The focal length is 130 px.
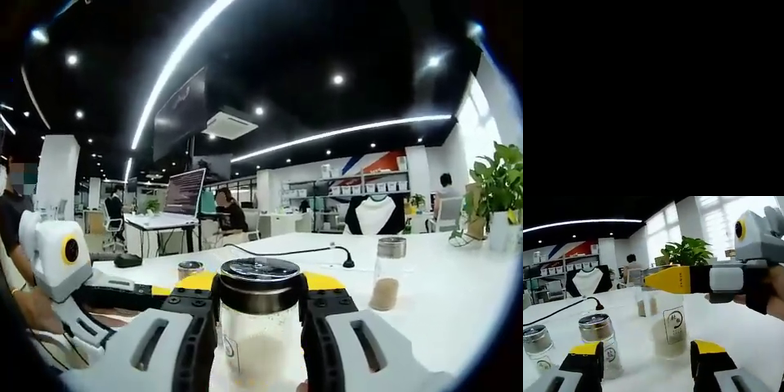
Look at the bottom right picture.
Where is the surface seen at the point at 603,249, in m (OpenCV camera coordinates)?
(-1.981, -1.755, 4.763)

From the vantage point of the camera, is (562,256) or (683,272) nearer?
(683,272)

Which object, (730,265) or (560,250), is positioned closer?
(730,265)

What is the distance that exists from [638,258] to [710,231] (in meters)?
3.224

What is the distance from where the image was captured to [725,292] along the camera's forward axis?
10.4 centimetres

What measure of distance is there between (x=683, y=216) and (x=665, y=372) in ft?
10.528

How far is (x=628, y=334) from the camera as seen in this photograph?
293 mm

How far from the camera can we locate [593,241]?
4.592 meters

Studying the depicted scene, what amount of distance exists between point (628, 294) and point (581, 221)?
338.4cm

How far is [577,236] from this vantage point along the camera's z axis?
13.936ft

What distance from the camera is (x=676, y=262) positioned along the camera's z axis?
92.3 centimetres

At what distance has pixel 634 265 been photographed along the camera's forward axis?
105.86 inches

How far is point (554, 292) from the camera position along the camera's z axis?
337.3cm

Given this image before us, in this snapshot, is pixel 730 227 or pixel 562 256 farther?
pixel 562 256

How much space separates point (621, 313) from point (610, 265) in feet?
15.982

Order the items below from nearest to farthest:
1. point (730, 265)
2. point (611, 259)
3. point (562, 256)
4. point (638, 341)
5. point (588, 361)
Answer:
point (588, 361), point (730, 265), point (638, 341), point (562, 256), point (611, 259)

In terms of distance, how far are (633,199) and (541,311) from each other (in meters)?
3.577

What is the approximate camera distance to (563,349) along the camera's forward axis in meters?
0.214

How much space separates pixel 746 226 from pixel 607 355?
22.9cm

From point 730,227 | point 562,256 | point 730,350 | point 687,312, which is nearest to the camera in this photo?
point 730,350

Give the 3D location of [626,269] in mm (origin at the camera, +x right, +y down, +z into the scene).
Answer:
(-562, -502, 2644)

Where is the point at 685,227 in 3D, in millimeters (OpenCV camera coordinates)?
(761, -1516, 2699)

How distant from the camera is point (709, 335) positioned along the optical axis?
9.46 inches
